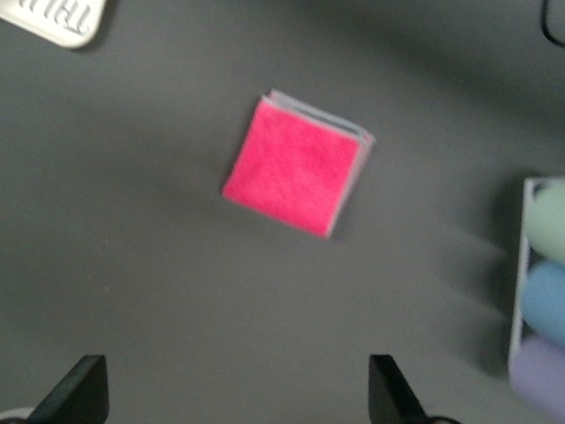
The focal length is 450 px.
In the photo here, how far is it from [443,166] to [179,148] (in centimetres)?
27.8

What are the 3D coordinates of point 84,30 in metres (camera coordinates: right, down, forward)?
(-0.207, -0.190, 0.454)

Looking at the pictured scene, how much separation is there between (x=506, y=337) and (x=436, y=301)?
0.089 metres

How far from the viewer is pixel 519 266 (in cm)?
46.9

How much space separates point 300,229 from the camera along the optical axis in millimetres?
493

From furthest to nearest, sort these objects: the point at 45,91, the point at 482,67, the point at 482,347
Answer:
the point at 482,347 → the point at 45,91 → the point at 482,67

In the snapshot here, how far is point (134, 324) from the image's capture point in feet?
1.767

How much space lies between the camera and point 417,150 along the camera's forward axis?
18.21 inches

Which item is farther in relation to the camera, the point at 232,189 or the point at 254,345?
the point at 254,345

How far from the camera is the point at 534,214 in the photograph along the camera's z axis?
15.75 inches

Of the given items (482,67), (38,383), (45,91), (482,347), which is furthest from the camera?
(38,383)

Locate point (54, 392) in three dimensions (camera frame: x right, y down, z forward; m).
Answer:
(-0.064, 0.051, 0.121)

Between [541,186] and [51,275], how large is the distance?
55.8 centimetres

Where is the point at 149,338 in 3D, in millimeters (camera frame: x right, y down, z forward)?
(-165, 156, 542)

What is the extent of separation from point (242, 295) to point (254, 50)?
270 mm

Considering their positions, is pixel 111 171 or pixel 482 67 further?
pixel 111 171

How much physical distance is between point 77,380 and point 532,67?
0.468m

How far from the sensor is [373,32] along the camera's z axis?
43.8cm

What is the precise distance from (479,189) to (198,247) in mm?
306

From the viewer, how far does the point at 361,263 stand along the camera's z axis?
1.630 feet

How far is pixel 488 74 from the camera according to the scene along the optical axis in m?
0.440

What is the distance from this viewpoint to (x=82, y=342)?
0.552 meters

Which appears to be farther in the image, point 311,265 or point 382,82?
point 311,265
